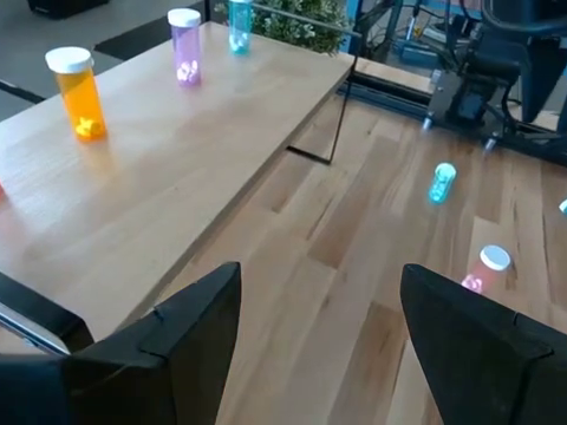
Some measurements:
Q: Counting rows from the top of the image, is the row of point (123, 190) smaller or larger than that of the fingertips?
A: Smaller
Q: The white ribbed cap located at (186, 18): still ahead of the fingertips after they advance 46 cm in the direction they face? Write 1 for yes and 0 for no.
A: 0
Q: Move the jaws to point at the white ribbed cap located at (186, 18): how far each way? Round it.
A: Left: 10 cm / up: 10 cm
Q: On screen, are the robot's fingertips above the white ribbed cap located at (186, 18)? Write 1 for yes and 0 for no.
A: 0
